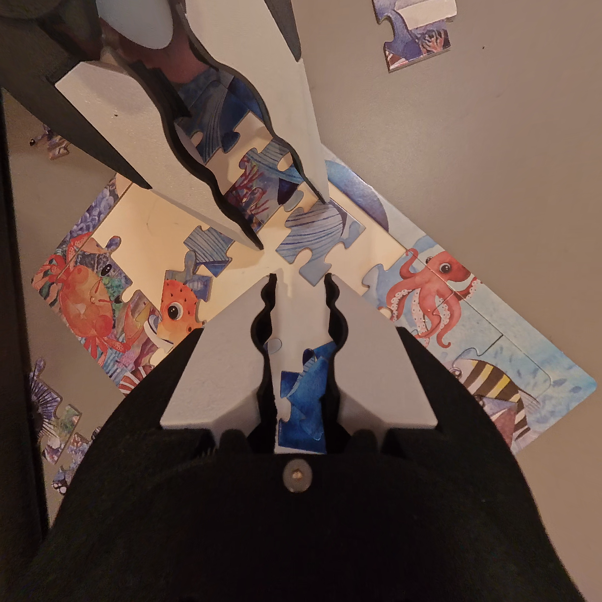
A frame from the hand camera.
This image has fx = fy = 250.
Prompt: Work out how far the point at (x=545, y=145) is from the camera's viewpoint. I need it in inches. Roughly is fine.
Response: roughly 5 in

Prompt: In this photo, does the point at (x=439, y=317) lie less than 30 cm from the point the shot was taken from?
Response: yes

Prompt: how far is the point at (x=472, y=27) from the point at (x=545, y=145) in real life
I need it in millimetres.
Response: roughly 78 mm

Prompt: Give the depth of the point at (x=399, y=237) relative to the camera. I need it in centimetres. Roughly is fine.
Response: roughly 15 cm

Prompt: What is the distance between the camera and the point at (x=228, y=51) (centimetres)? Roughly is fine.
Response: roughly 9 cm

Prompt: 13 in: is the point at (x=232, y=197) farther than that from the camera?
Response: no

